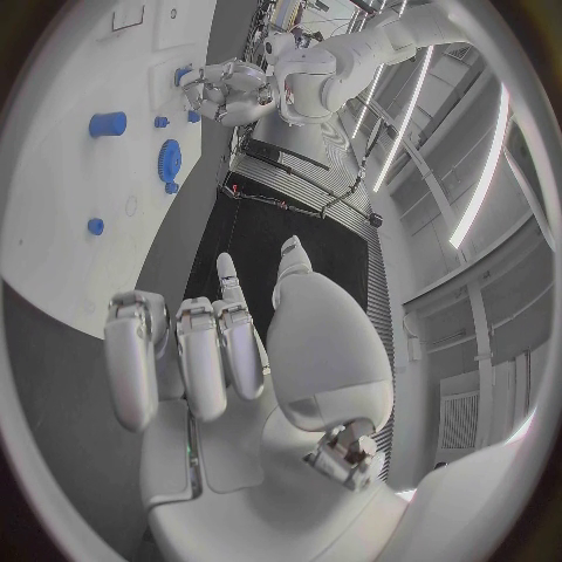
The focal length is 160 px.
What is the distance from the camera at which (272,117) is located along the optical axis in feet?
2.226

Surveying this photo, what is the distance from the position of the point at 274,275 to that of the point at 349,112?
17.963 feet

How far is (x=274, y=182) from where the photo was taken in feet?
3.655

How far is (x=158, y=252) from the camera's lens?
27.2 centimetres

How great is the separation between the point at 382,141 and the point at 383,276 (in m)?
3.217

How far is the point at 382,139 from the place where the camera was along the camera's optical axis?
2754 mm

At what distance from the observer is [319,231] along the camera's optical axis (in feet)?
3.850

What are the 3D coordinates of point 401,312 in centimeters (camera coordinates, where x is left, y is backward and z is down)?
(-160.4, -163.7, 32.4)

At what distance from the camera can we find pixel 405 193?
2.267 metres

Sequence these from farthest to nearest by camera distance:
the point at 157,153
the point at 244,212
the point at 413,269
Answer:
the point at 413,269, the point at 244,212, the point at 157,153

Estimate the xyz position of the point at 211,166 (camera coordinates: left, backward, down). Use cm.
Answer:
(22.7, -47.2, -32.0)

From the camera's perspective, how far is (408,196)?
2221mm

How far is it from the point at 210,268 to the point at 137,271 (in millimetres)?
724

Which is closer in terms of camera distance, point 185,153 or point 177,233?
point 185,153

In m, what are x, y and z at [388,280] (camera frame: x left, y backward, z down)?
(-1.420, -1.705, -0.002)

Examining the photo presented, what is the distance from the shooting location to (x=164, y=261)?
1.019ft

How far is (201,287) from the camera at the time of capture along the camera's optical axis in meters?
0.870

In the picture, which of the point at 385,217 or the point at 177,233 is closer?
the point at 177,233

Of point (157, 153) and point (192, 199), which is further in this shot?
point (192, 199)

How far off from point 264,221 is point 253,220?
0.240 feet

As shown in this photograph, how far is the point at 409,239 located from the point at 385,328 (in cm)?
174.9

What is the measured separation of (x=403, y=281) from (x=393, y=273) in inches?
9.29

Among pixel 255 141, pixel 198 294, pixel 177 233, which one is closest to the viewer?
pixel 177 233
